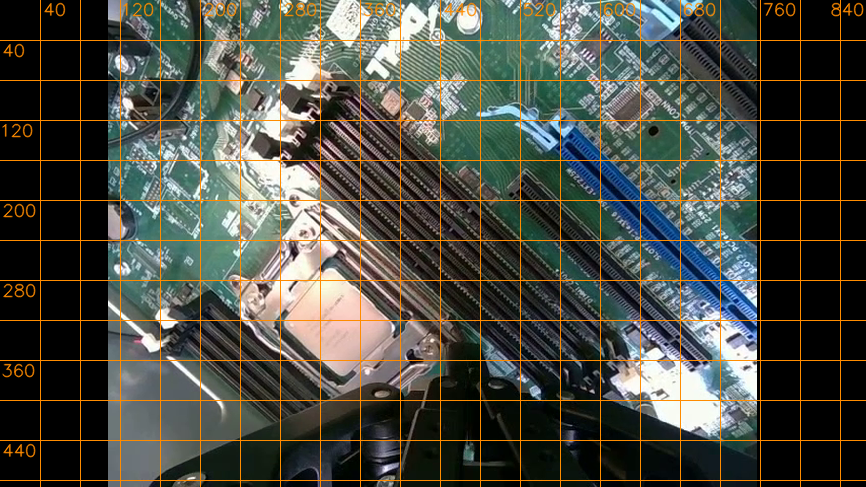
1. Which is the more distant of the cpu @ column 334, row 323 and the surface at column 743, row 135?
cpu @ column 334, row 323
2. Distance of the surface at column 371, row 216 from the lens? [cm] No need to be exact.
15
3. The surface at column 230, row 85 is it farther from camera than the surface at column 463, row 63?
yes
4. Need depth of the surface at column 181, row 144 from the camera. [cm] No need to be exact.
17
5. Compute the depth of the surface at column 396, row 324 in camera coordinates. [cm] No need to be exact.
17
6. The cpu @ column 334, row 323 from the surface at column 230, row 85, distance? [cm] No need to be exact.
10
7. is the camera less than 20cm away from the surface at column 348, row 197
yes
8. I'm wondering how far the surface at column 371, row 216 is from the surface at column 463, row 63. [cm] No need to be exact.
6
